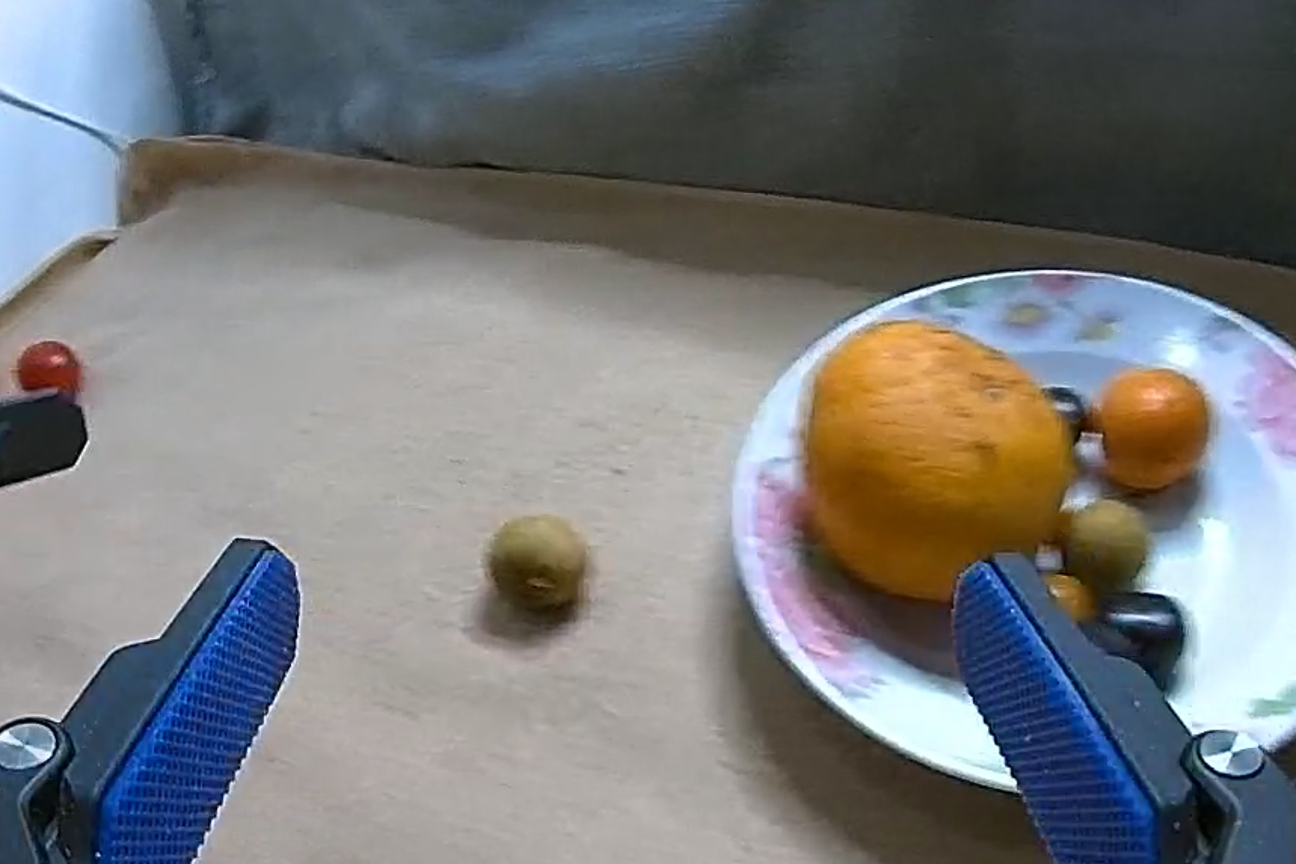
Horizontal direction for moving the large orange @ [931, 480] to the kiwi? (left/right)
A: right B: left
B
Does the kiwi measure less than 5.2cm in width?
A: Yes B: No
A
